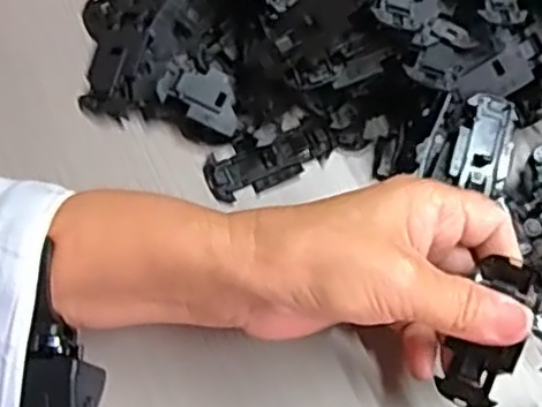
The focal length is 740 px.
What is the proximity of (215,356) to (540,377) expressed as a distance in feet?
0.515

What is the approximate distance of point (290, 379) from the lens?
34.7cm

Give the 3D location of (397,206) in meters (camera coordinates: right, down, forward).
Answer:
(0.051, 0.002, 0.301)

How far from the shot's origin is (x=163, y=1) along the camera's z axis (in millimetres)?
396

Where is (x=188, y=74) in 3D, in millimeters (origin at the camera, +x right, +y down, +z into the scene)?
(-42, -66, 381)

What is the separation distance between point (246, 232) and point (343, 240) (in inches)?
1.51

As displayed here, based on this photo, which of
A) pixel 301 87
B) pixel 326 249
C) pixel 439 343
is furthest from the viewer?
pixel 301 87

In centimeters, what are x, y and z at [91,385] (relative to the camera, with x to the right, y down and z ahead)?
(-7.8, 7.9, 31.8)

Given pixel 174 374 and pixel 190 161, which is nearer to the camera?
pixel 174 374

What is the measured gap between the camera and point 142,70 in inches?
15.31

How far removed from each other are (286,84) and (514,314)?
0.152m

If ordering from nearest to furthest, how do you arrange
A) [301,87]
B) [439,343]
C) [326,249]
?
[326,249], [439,343], [301,87]

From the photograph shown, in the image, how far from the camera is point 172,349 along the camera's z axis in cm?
34.1

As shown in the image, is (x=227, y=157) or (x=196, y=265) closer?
(x=196, y=265)

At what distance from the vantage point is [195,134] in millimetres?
389

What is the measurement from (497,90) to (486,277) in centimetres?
11.6

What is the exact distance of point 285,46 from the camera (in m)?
0.361

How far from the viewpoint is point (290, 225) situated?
0.291 meters

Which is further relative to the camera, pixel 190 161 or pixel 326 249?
pixel 190 161

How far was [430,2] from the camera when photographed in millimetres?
363

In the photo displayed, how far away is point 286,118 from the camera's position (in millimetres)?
391

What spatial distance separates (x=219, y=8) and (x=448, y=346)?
20.6cm

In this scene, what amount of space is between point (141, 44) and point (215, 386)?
180 mm
